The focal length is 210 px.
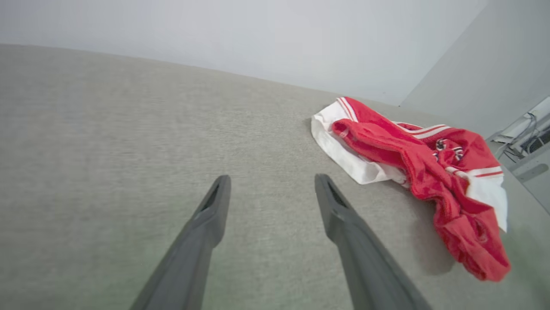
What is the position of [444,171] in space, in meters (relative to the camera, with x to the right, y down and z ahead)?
(0.215, 0.028, 0.261)

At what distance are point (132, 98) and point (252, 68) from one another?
29.8cm

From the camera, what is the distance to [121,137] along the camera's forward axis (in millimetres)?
199

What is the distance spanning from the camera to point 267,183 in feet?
0.693

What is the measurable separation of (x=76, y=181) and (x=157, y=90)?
0.459 ft

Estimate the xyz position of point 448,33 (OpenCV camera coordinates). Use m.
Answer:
(0.483, -0.318, 0.562)

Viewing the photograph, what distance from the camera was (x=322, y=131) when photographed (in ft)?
0.901

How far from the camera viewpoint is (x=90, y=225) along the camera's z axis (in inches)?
5.72

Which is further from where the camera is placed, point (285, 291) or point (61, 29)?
point (61, 29)

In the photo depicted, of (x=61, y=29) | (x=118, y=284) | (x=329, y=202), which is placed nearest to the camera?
(x=329, y=202)

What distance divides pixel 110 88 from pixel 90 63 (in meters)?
0.065

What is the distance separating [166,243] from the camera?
0.499 ft

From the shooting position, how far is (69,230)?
0.458ft

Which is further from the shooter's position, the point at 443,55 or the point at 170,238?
the point at 443,55

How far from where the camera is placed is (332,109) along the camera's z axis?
322 mm

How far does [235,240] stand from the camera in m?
0.167

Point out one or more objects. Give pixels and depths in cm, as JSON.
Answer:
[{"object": "garment", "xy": [412, 168], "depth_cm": 23.2}]

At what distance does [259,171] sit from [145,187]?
0.102 m
